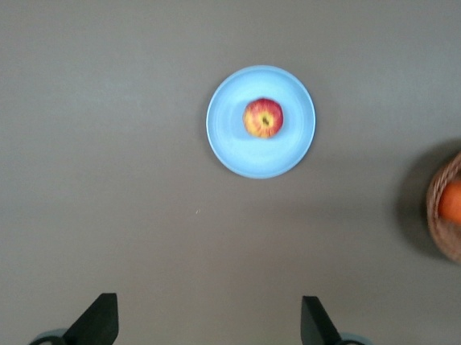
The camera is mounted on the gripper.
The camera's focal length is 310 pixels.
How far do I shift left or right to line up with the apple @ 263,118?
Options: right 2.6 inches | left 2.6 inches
right 2.6 inches
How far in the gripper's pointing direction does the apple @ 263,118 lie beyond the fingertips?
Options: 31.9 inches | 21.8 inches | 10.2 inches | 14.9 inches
14.9 inches
